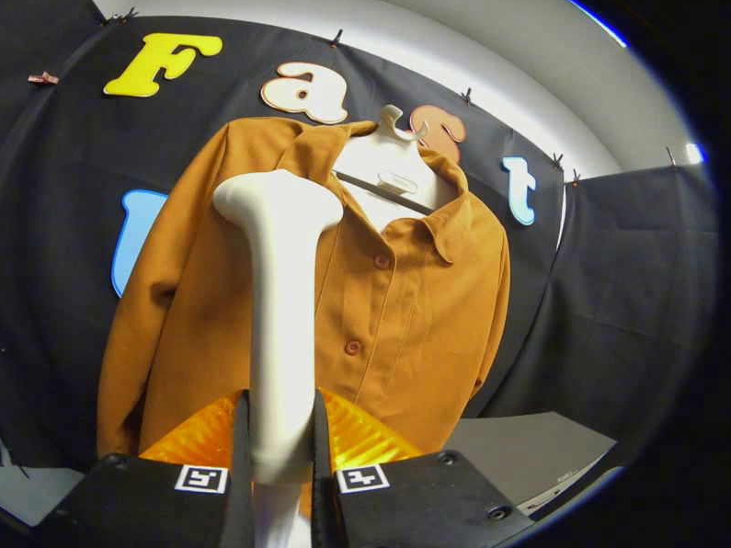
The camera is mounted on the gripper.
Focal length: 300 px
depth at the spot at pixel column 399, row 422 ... 11.8 inches
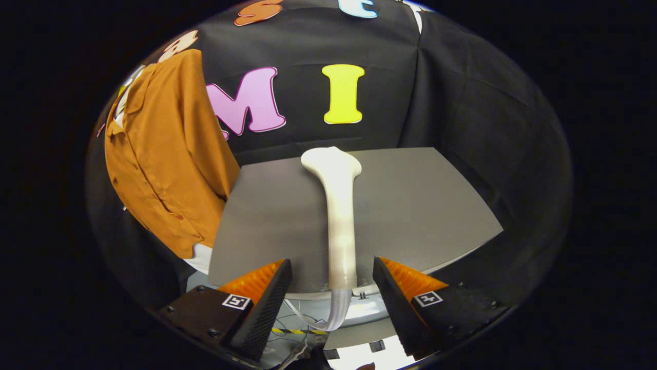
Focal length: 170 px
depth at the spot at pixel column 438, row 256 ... 7.5 inches
